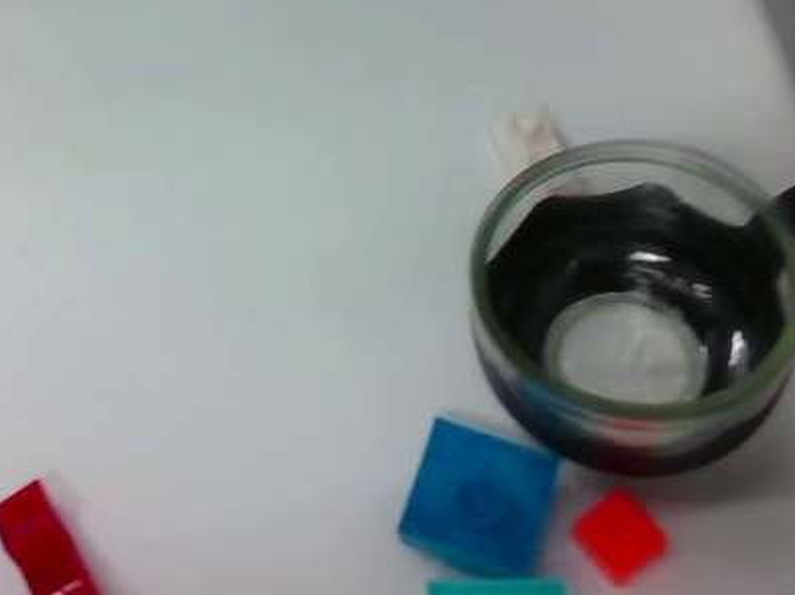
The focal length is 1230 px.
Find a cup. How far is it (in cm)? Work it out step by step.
Position in the image: (641, 277)
Endpoints: (600, 467), (682, 148)
Apparent size = √((682 − 600)² + (467 − 148)²) = 329 px
Actual size ≈ 8.0 cm
Distance from the camera = focal length × actual size / apparent size = 1230 × 8.0 / 329 = 29.9 cm
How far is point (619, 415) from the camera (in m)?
0.275
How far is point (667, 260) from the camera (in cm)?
32.3
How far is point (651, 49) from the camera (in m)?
0.381
